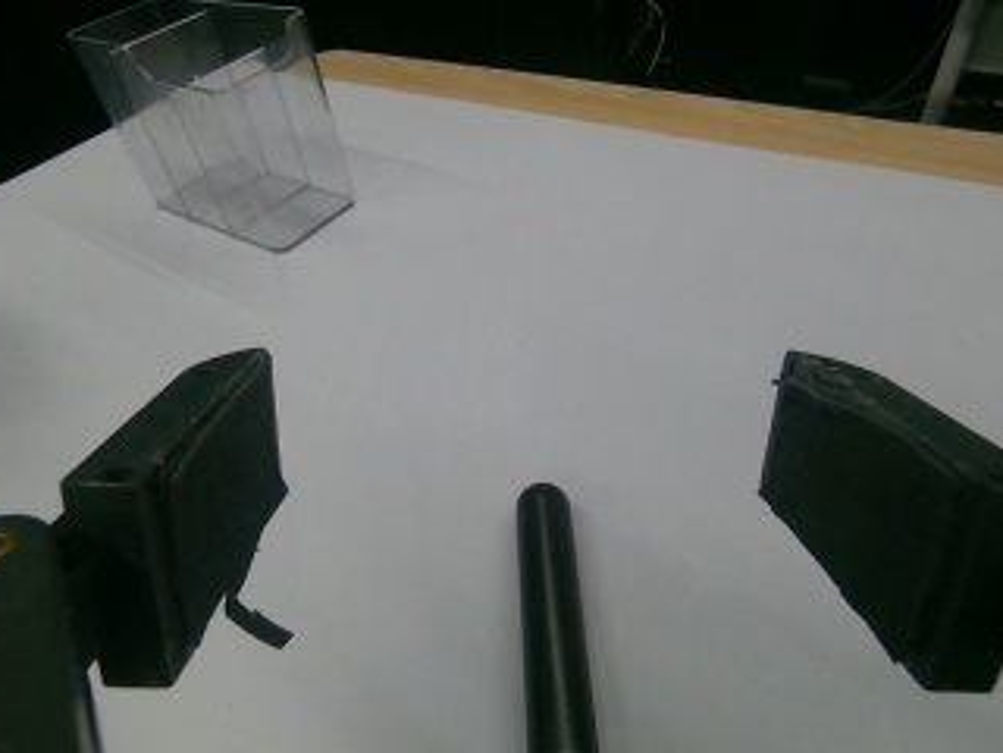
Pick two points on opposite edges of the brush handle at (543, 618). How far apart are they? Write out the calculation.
Real size ≈ 1.5 cm
Edge pixels: (523, 620), (582, 617)
Size in the image = sqrt((582 - 523)^2 + (620 - 617)^2) = 59 px
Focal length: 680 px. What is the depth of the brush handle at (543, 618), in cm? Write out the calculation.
Depth = focal length * real size / size in the image = 680 * 1.5 / 59 = 17.3 cm
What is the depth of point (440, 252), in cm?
32.9
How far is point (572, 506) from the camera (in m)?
0.216
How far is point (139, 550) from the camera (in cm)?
6.8
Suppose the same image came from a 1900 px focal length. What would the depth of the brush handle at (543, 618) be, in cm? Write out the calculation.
Depth = focal length * real size / size in the image = 1900 * 1.5 / 59 = 48.3 cm
